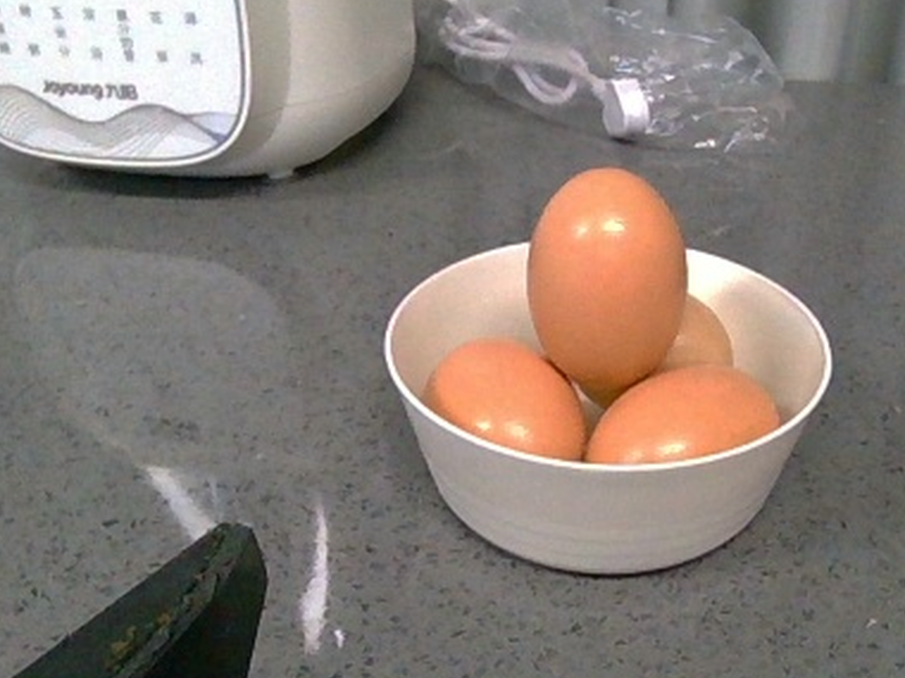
Relative to where the hand is now, is the egg at (491, 388) left or right?
Answer: left
how far the white bowl at (565, 515) from gripper fingers
In cm, please. Just the number.
Answer: 12.0
Compute the distance along the gripper's forward axis from the finger tips to the egg at (491, 388). In cm, please. Just the number.
Answer: 12.9
